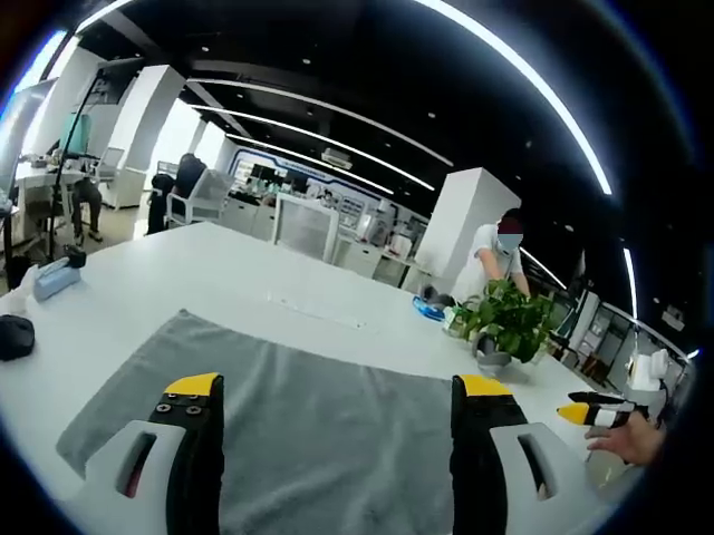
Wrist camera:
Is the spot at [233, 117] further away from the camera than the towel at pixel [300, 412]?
yes

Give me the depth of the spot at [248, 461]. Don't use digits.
sixteen centimetres

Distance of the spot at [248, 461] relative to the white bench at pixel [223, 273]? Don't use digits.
fifty-one centimetres

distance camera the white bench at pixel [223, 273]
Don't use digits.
fifty-seven centimetres

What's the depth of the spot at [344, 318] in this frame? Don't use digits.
sixty-two centimetres

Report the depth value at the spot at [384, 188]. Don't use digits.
six hundred nine centimetres

